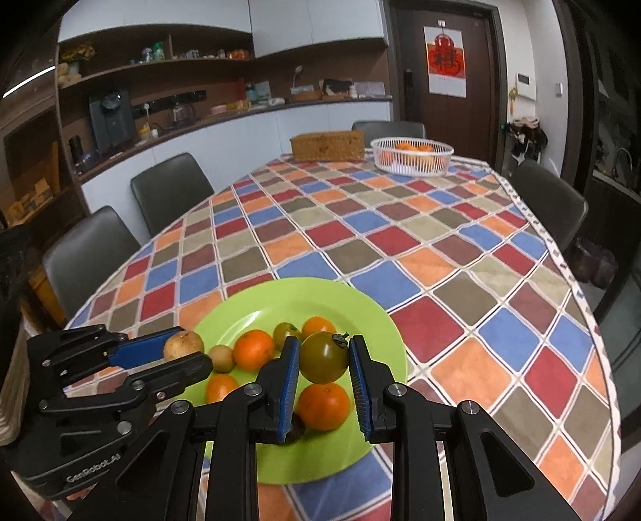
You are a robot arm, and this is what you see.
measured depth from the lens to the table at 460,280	0.290 metres
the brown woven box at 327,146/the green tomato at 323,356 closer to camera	The green tomato
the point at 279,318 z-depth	0.266 metres
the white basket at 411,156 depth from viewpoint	0.613 metres
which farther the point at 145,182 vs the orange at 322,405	The point at 145,182
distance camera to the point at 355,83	1.518 metres
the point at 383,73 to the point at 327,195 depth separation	0.874 metres
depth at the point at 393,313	0.263 metres
